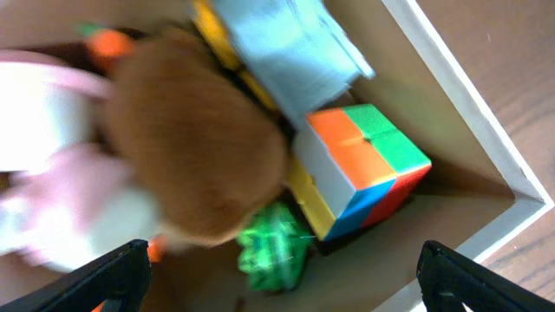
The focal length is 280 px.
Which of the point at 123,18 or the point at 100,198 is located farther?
the point at 123,18

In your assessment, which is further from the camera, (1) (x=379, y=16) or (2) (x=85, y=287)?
(1) (x=379, y=16)

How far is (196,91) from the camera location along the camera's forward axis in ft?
0.376

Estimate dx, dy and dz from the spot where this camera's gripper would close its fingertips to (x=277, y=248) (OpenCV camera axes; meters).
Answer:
(0.000, 0.015, 0.053)

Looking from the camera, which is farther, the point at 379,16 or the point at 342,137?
the point at 342,137

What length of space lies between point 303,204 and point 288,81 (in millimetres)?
65

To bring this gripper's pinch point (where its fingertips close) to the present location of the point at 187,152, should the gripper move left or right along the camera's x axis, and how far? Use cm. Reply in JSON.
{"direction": "left", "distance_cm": 3.5}

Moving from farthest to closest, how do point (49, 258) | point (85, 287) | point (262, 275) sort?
1. point (262, 275)
2. point (49, 258)
3. point (85, 287)

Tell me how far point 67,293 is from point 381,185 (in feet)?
0.386

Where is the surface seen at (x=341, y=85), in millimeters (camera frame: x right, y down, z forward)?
(30, -35, 140)

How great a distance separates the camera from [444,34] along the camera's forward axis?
203 mm

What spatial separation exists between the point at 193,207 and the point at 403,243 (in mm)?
97

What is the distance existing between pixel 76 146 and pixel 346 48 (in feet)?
0.418

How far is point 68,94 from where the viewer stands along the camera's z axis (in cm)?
11.9

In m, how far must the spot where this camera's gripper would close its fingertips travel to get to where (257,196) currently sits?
0.038

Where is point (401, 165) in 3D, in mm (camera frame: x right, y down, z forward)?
(59, 5, 136)

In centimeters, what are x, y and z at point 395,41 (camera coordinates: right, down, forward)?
(4.7, -4.7, 11.4)

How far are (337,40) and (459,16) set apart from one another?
0.441ft

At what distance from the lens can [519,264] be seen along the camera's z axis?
20.5 cm

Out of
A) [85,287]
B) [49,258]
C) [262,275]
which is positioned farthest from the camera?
[262,275]

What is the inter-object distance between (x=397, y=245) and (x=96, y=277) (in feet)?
0.394

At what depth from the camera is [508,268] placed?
204 millimetres

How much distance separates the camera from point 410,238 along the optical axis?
13.1 cm

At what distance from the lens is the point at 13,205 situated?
103 millimetres

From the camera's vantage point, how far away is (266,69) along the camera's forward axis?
13.1 centimetres

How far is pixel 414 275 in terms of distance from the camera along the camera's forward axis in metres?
0.109

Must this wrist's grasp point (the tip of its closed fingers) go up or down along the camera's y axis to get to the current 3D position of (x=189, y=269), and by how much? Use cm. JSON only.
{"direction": "down", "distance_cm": 4.4}
